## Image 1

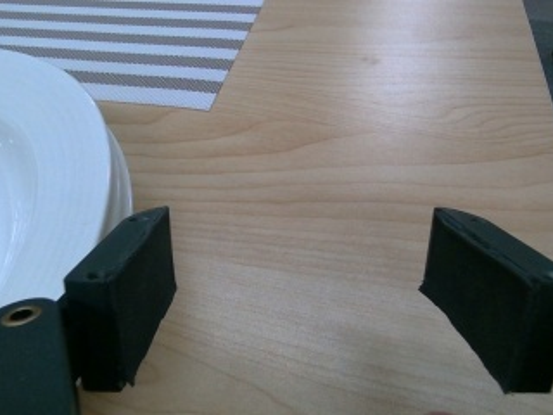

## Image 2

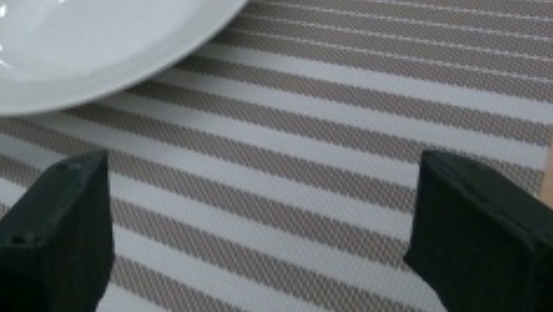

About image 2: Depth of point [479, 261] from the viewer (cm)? 8.3 cm.
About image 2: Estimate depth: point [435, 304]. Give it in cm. 17.4 cm.
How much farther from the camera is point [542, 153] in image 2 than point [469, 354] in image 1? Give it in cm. 7.4 cm.
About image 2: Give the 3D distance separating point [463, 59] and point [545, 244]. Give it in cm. 18.2 cm.
